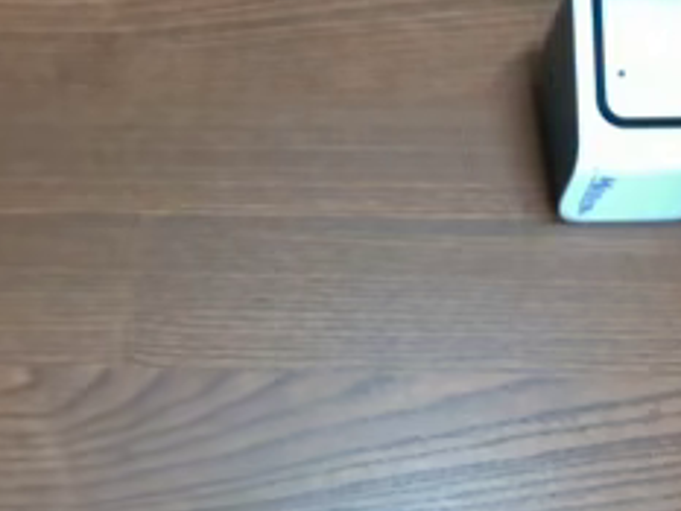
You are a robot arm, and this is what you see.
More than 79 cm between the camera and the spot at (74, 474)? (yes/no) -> no
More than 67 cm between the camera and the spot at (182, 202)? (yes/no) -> no
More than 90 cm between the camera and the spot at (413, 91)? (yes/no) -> no
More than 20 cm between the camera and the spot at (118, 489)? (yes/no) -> yes
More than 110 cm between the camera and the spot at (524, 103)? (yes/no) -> no
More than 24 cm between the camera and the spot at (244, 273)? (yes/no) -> yes
